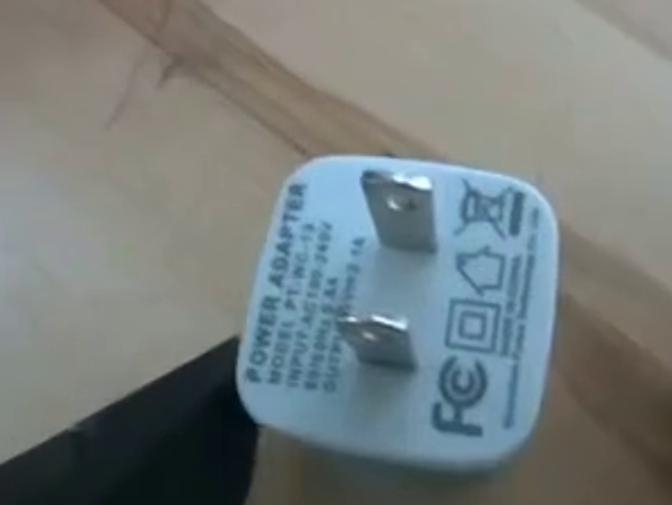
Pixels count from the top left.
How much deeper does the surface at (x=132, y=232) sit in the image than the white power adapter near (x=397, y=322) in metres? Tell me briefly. 0.058 metres.
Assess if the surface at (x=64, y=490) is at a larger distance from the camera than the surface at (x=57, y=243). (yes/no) no
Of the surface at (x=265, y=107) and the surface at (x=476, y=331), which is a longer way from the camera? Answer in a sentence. The surface at (x=265, y=107) is farther.
